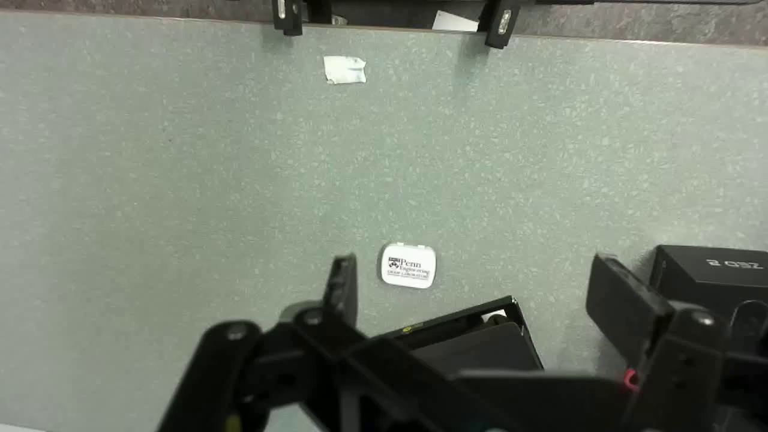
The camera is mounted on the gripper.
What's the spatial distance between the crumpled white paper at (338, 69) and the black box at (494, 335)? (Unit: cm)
About 31.1 centimeters

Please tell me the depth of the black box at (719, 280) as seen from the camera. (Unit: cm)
About 39.4 centimeters

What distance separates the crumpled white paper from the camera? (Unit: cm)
About 43.4 centimeters

